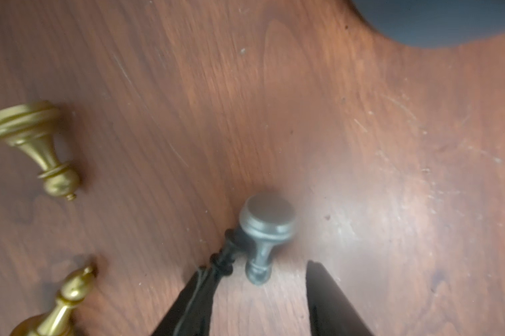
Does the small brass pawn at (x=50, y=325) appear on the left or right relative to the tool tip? left
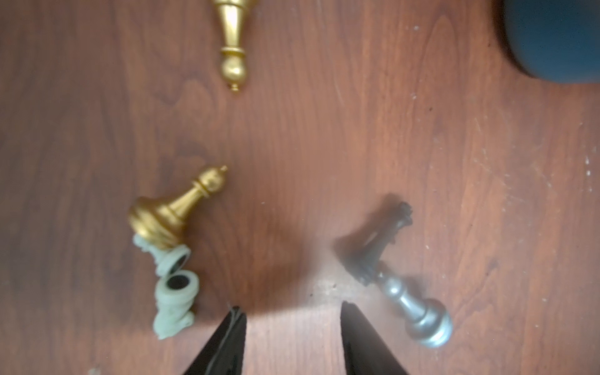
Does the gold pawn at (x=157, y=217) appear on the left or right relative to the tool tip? left
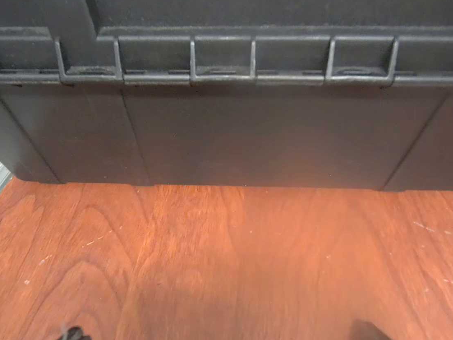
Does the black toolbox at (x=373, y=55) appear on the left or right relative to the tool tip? right
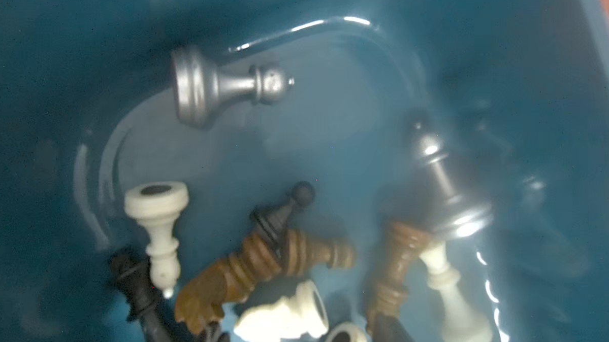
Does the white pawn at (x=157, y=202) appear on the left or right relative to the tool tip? left
